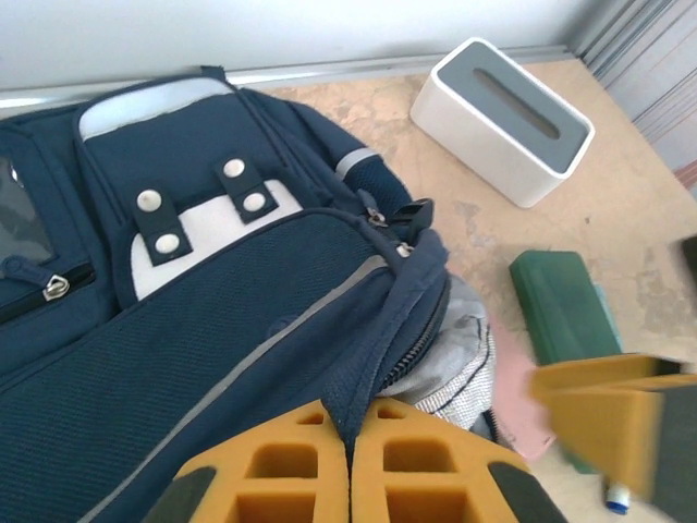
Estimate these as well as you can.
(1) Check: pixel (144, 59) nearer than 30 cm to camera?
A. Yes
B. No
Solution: B
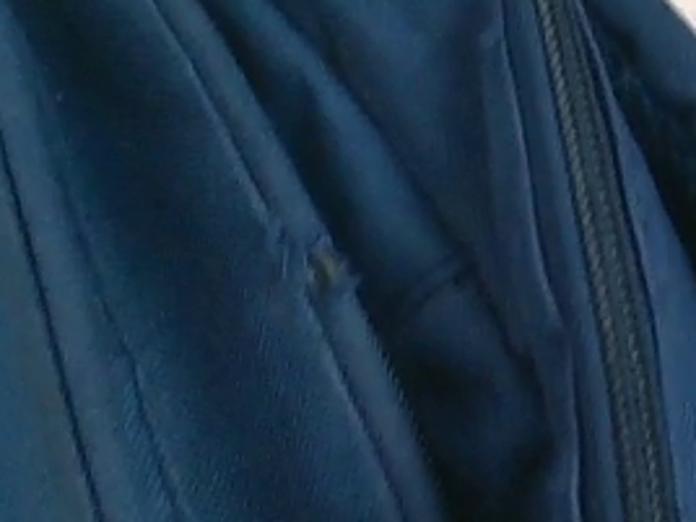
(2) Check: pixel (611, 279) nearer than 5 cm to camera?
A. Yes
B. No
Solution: B
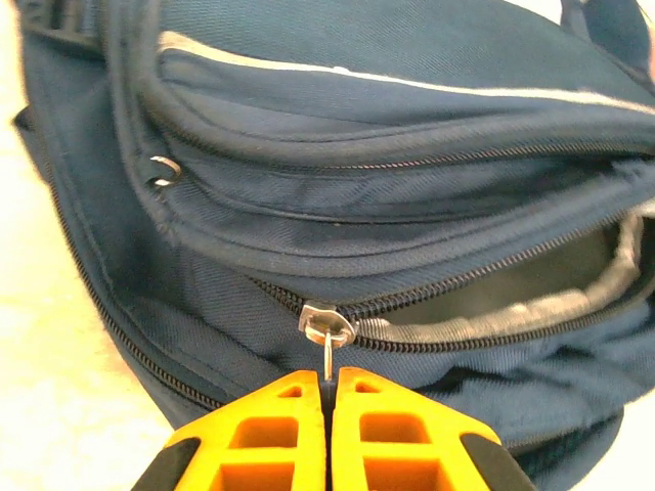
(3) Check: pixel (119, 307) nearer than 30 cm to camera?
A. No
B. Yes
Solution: B
